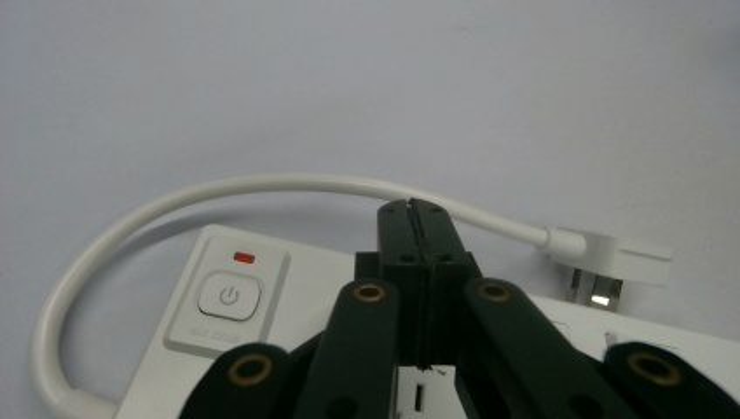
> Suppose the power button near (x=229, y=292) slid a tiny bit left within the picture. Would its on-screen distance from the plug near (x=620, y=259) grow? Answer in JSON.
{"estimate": "yes"}
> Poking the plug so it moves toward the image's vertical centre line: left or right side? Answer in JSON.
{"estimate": "right"}
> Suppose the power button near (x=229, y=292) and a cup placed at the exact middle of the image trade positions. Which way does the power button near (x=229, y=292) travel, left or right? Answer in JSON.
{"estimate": "right"}
